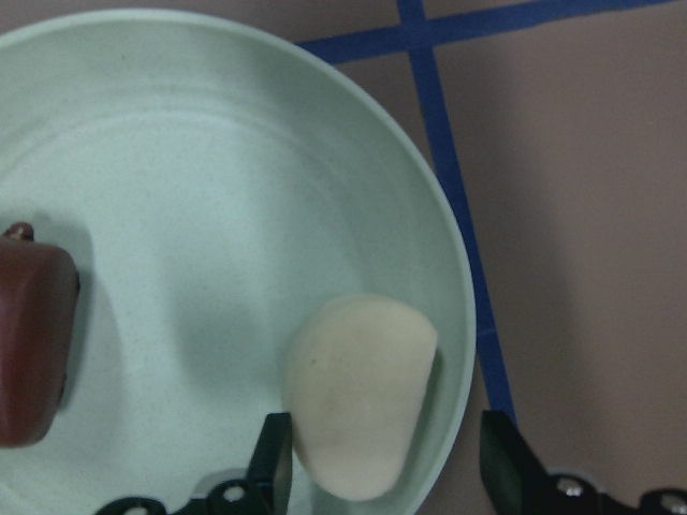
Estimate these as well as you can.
Q: Estimate the distance that separates the point at (652, 253) and the point at (565, 363). [metres]
A: 0.060 metres
Q: Measure the point at (588, 453) to the point at (291, 352), straight line. [metres]
A: 0.136 metres
Q: Checking: how far is the point at (565, 363) from my camera right now in metres?
A: 0.204 metres
Q: The point at (588, 453) vs the point at (165, 493): is the first one farther from the camera? True or false?
A: true
Q: What is the distance between the point at (405, 84) and the point at (165, 493), measured point to point in metres?
A: 0.172 metres
Q: How far away from the viewer does the point at (619, 364) sit in metres?
A: 0.208 metres
